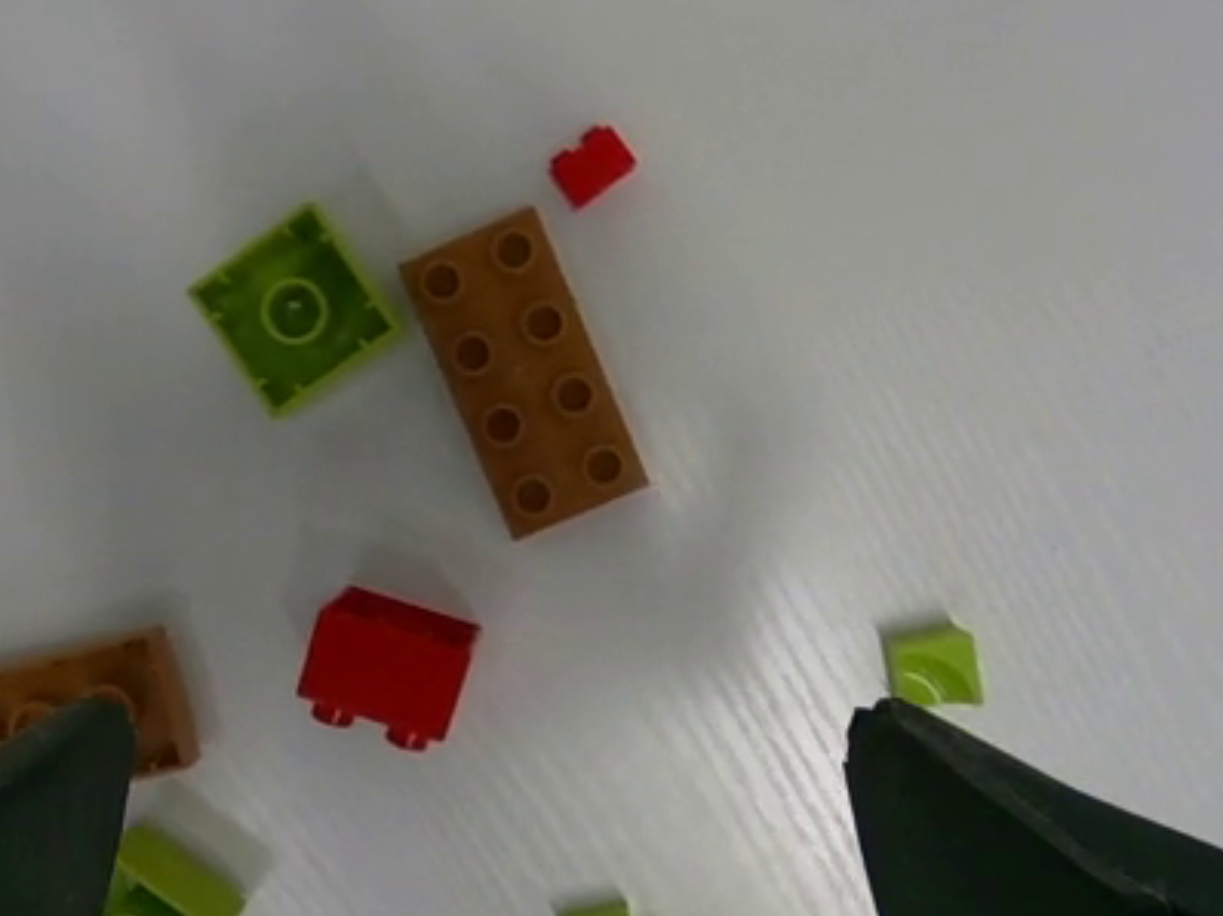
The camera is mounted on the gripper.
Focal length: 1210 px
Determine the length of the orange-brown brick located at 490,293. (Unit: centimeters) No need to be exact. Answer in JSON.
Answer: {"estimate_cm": 6}
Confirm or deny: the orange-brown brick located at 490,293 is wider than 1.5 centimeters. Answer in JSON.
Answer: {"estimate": true}
